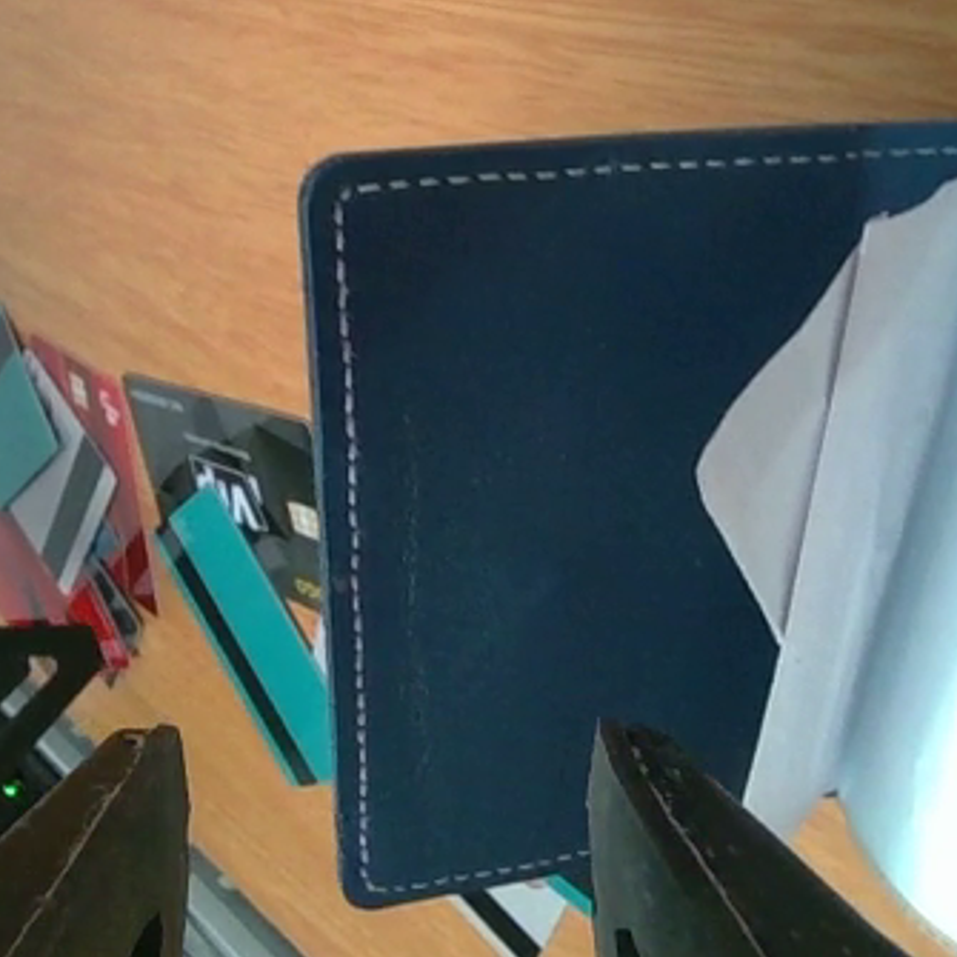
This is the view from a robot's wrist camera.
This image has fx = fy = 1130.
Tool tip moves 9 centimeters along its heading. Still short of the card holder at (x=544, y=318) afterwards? no
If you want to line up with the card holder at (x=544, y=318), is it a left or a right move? right
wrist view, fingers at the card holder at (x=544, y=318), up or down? up
